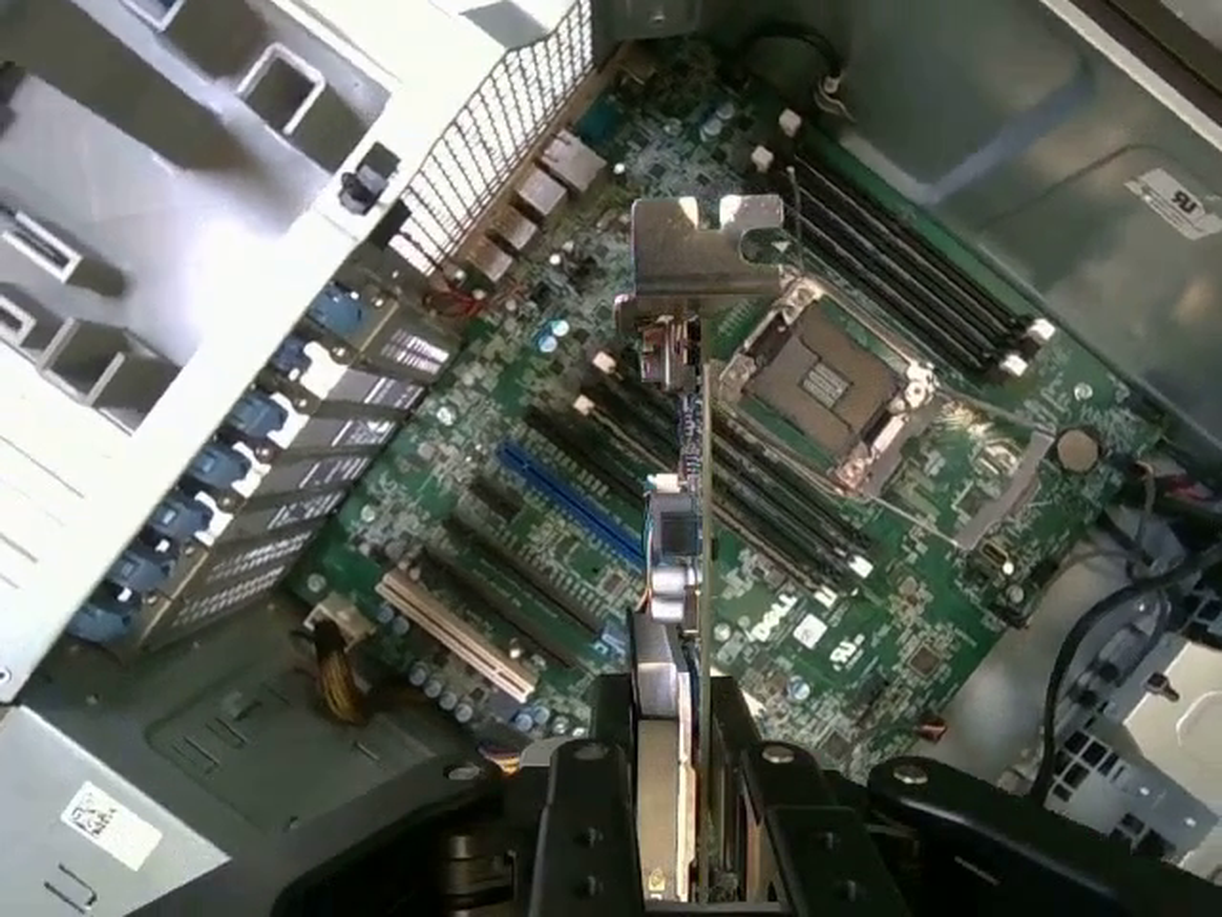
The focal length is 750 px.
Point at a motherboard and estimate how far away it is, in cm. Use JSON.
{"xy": [919, 440], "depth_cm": 34.8}
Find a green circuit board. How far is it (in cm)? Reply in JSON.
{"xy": [842, 673], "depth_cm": 35.3}
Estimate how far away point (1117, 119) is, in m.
0.222
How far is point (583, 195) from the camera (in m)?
0.334
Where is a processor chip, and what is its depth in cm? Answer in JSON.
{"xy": [825, 383], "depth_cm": 34.7}
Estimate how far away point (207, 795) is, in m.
0.222
